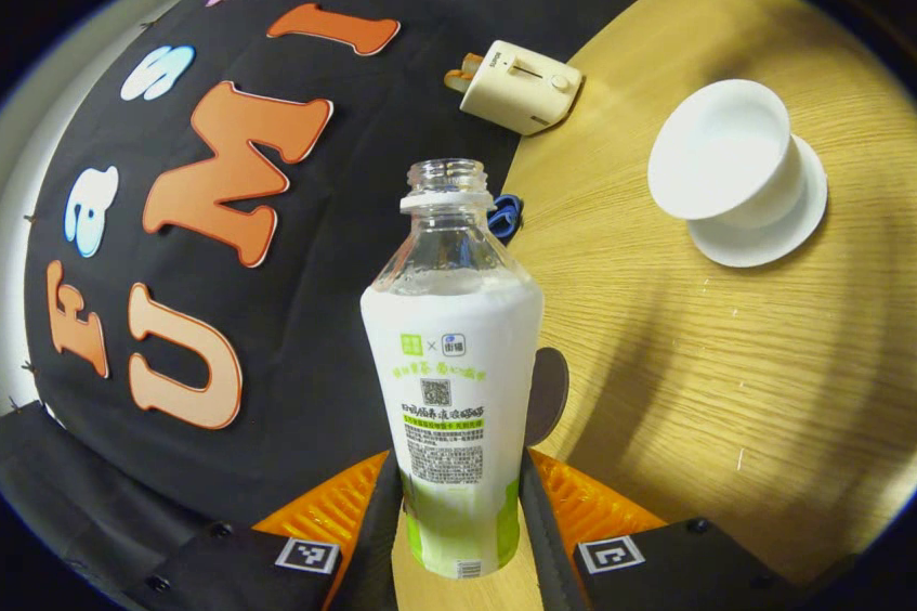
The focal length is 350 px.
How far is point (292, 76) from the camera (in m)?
0.440
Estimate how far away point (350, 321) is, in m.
0.599
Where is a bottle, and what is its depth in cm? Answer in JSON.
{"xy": [453, 296], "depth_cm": 8.8}
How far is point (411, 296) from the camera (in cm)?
9.0
